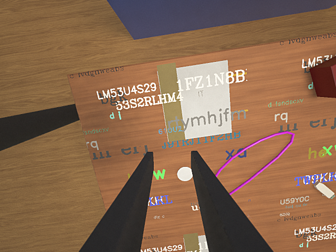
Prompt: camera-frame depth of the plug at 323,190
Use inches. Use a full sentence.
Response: Seen from the camera, the plug at 323,190 lies at a depth of 9.8 in.

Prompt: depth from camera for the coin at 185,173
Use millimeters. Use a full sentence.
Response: The coin at 185,173 is at a depth of 245 mm.

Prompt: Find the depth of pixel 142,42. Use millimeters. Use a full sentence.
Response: Pixel 142,42 sits 899 mm from the camera.

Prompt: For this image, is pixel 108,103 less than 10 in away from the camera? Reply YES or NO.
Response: YES.

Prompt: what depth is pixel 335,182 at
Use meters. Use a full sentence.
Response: The distance between the lens and pixel 335,182 is 0.254 m.

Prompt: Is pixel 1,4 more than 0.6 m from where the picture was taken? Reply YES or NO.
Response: YES.

